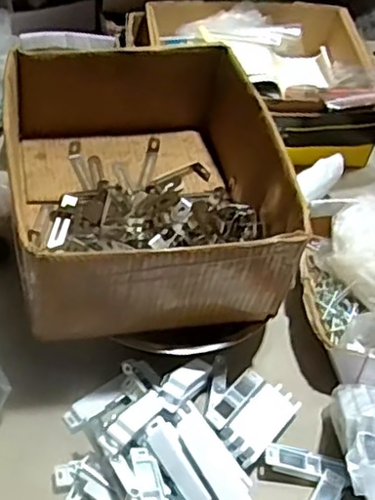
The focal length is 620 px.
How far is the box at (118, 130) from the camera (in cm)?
64.3
